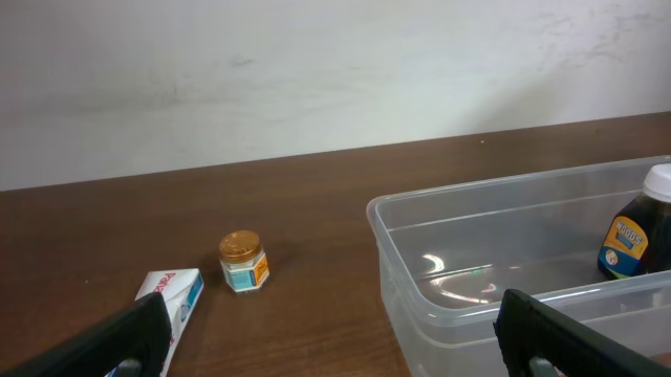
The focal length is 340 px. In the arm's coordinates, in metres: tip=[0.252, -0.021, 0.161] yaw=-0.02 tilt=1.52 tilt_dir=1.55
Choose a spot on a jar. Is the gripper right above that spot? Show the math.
Jar: pixel (243, 260)
Spot straight below the gripper: below the picture
Offset right in the picture ≈ -0.093 m
Offset up in the picture ≈ 0.179 m
Picture right, in the arm's axes = (cos(yaw), sin(yaw)) = (cos(-0.02), sin(-0.02)) = (1.000, -0.020)
Picture up, in the arm's axes = (-sin(yaw), cos(yaw)) = (0.020, 1.000)
Move = offset right * picture right + offset up * picture up = -0.093 * (1.000, -0.020) + 0.179 * (0.020, 1.000) = (-0.089, 0.181) m
Target = tip + move = (0.252, -0.021) + (-0.089, 0.181) = (0.163, 0.160) m
Length of the move = sqrt((-0.089)^2 + 0.181^2) = 0.202 m
Lined up (within 0.02 m)? 0.202 >= 0.02, so no
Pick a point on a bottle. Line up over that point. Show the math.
Bottle: pixel (634, 254)
Spot straight below the gripper: below the picture
Offset right in the picture ≈ 0.250 m
Offset up in the picture ≈ 0.159 m
Picture right, in the arm's axes = (cos(yaw), sin(yaw)) = (cos(-0.02), sin(-0.02)) = (1.000, -0.020)
Picture up, in the arm's axes = (-sin(yaw), cos(yaw)) = (0.020, 1.000)
Move = offset right * picture right + offset up * picture up = 0.250 * (1.000, -0.020) + 0.159 * (0.020, 1.000) = (0.253, 0.154) m
Target = tip + move = (0.252, -0.021) + (0.253, 0.154) = (0.505, 0.133) m
Length of the move = sqrt(0.253^2 + 0.154^2) = 0.296 m
Lined up before moving (within 0.02 m)? 0.296 >= 0.02, so no
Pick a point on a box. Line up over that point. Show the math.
Box: pixel (483, 237)
Spot straight below the gripper: below the picture
Offset right in the picture ≈ 0.134 m
Offset up in the picture ≈ 0.194 m
Picture right, in the arm's axes = (cos(yaw), sin(yaw)) = (cos(-0.02), sin(-0.02)) = (1.000, -0.020)
Picture up, in the arm's axes = (-sin(yaw), cos(yaw)) = (0.020, 1.000)
Move = offset right * picture right + offset up * picture up = 0.134 * (1.000, -0.020) + 0.194 * (0.020, 1.000) = (0.138, 0.191) m
Target = tip + move = (0.252, -0.021) + (0.138, 0.191) = (0.390, 0.170) m
Length of the move = sqrt(0.138^2 + 0.191^2) = 0.236 m
Lined up before moving (within 0.02 m)? 0.236 >= 0.02, so no
